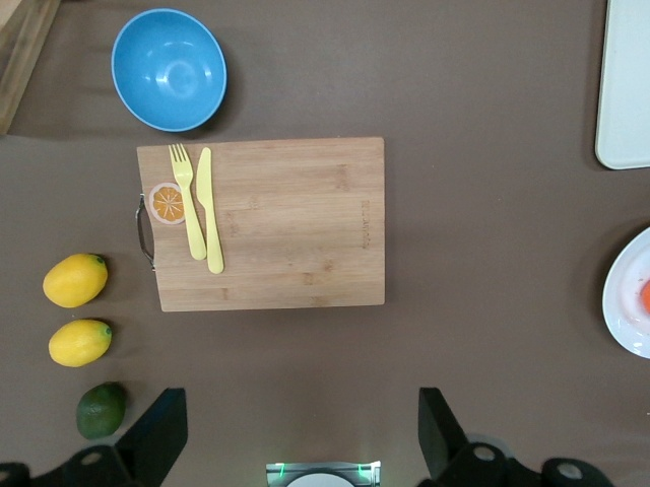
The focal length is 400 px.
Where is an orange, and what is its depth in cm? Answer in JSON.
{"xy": [166, 202], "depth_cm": 53.5}
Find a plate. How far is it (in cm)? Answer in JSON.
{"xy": [626, 315], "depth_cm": 59.0}
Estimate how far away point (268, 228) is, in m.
0.55
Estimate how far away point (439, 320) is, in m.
0.60
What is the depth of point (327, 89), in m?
0.51
